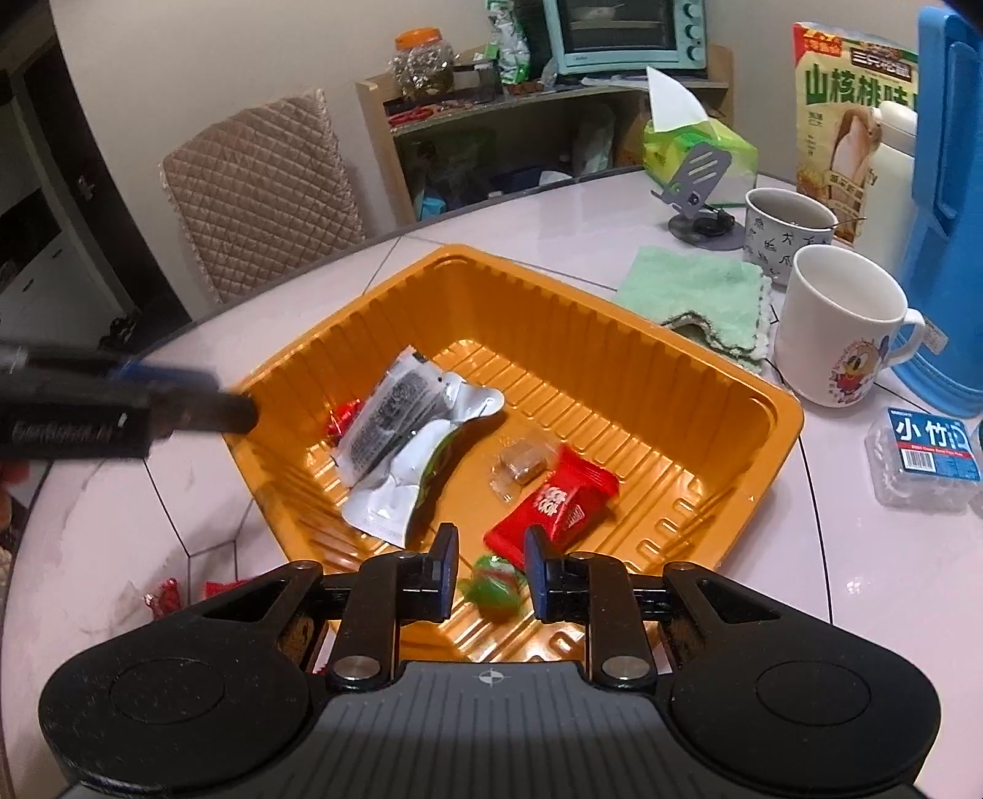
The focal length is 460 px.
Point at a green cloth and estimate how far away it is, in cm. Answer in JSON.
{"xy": [701, 294], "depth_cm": 30.9}
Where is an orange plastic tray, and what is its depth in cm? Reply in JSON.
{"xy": [619, 343], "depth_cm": 24.6}
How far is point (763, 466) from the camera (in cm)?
16.8
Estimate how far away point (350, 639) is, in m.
0.063
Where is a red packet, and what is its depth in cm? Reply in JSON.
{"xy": [555, 499], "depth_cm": 21.8}
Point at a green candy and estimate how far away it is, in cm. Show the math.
Pixel: (494, 584)
Edges: (477, 608), (515, 569)
Span in pixels = sqrt((515 - 477)^2 + (608 - 569)^2) = 54 px
Actual span: about 2.6 cm
Depth = focal length * actual span / span in pixels = 460 * 2.6 / 54 = 22.1 cm
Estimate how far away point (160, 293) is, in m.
2.359
